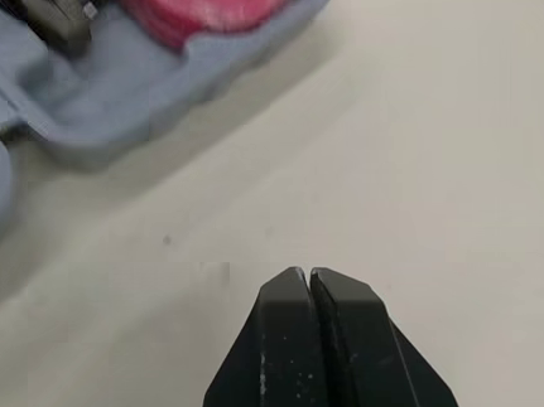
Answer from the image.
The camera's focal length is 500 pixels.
1. Which is farther from the spot the photo was taken from, the spot at 118,324 or the spot at 154,14?
spot at 154,14
2. Which is farther from the spot the photo was taken from, the spot at 254,151 or the spot at 96,403?
spot at 254,151
3. Which is farther from the spot the photo was taken from, the spot at 316,286 or the spot at 225,285?
spot at 225,285
4. Find the distance between the spot at 126,214 and the camera. Report lengths in m.
0.137
5. Distance of the spot at 118,324 relative to the spot at 316,286 (m)?
0.065
6. The spot at 154,14 to the spot at 225,285, how far (m)?
0.085
